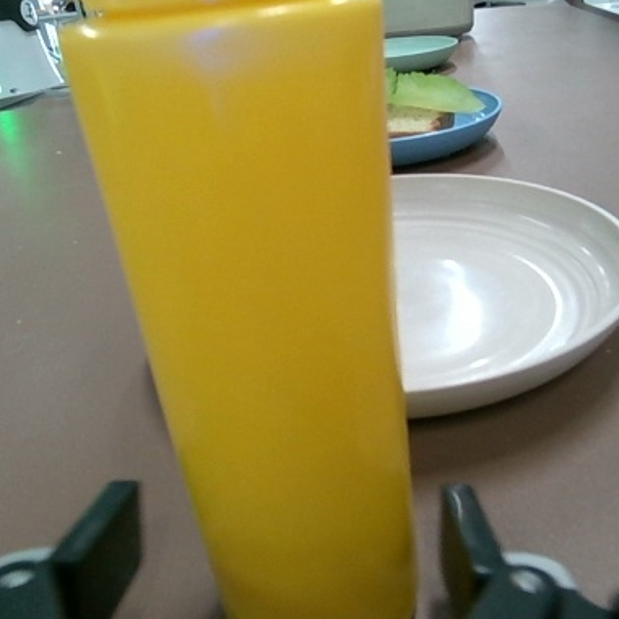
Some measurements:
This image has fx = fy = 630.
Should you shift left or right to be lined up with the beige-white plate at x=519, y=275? It's right for the beige-white plate at x=519, y=275.
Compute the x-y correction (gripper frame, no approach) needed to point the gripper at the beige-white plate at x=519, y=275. Move 9.1 centimeters to the right and 4.7 centimeters up.
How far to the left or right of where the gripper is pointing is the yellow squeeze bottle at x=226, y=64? That's 0.3 centimeters to the left.
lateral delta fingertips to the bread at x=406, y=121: Roughly 6.7 centimeters to the right.
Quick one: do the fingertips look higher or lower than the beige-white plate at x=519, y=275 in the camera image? The fingertips are lower in the camera image.
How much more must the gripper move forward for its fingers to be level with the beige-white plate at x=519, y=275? It's 11.5 centimeters.
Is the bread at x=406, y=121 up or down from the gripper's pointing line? In the gripper frame, pointing straight at the bread at x=406, y=121 requires the gripper to move up.
